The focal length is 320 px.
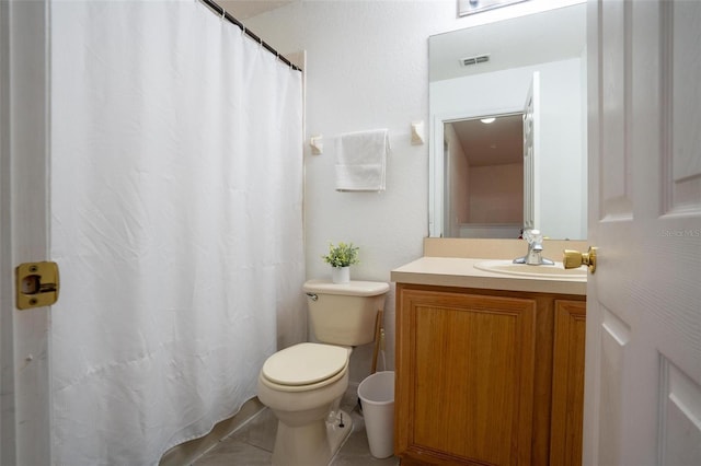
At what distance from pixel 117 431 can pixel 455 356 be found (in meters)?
1.18

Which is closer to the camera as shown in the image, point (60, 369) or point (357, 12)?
point (60, 369)

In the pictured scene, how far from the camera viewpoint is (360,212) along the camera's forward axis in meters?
1.86

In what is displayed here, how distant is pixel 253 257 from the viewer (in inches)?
63.1

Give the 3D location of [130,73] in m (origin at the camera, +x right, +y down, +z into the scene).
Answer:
(-0.73, -0.53, 1.07)

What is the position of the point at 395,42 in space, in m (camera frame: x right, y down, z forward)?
(0.25, -1.06, 1.77)

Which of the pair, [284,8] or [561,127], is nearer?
[561,127]

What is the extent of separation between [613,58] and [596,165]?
19cm

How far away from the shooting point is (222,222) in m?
1.42

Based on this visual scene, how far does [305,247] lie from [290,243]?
155 mm

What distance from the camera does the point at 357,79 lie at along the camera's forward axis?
6.11 feet

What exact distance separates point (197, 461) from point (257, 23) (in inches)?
97.8

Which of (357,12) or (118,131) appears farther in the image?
(357,12)

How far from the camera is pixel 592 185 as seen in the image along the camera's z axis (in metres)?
0.68

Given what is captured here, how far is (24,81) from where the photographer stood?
0.36 m

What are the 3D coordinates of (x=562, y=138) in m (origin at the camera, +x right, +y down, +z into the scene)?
(0.97, -0.44, 1.48)

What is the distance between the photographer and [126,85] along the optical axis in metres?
1.06

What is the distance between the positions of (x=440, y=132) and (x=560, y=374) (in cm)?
121

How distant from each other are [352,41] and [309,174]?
31.9 inches

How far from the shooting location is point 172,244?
4.01 ft

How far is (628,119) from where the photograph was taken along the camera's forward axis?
49 cm

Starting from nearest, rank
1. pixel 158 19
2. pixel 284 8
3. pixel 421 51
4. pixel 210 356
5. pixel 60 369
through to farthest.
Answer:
pixel 60 369, pixel 158 19, pixel 210 356, pixel 421 51, pixel 284 8

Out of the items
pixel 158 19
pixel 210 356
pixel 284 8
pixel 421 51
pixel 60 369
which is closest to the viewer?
pixel 60 369
